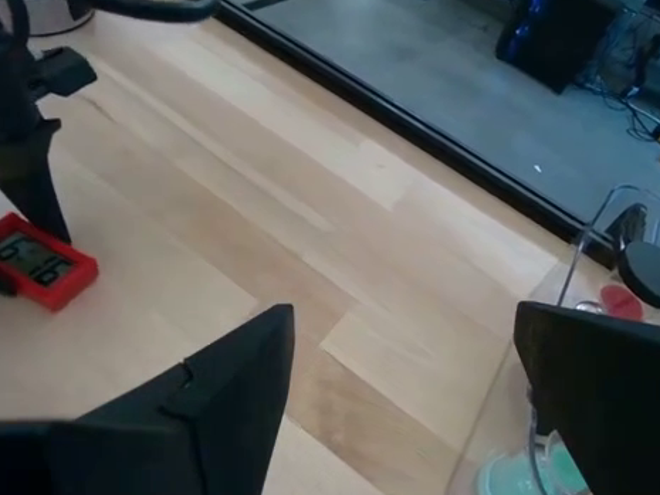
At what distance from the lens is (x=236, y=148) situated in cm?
39.9

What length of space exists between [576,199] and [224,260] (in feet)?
6.609

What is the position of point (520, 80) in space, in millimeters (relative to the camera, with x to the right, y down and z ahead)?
(1086, -957, 2546)

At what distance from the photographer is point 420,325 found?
32.6cm

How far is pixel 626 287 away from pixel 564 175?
2.022 m

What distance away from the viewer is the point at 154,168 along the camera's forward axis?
365mm

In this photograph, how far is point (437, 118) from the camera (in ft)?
6.900

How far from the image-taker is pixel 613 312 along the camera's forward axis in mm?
282

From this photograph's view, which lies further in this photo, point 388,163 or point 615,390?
point 388,163

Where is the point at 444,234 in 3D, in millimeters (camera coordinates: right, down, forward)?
(99, -11, 390)

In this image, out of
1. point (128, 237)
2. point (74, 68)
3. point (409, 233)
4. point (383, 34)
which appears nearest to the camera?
point (74, 68)

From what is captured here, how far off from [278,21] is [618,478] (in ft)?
8.369

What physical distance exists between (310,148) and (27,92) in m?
0.234

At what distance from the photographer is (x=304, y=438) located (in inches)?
10.30

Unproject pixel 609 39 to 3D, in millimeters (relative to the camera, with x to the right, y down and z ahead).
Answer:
(1549, -1158, 2421)

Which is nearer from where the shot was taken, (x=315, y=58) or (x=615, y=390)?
(x=615, y=390)

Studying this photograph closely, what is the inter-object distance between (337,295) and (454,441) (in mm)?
122

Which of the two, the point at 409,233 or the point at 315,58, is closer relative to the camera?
the point at 409,233

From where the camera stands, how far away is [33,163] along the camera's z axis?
0.870 feet

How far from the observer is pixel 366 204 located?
1.282 ft

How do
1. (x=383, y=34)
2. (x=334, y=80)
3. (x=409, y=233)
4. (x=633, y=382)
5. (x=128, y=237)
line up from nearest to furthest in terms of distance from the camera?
(x=633, y=382) < (x=128, y=237) < (x=409, y=233) < (x=334, y=80) < (x=383, y=34)

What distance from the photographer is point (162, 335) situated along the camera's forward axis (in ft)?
0.928

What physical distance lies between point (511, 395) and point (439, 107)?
205.1 cm
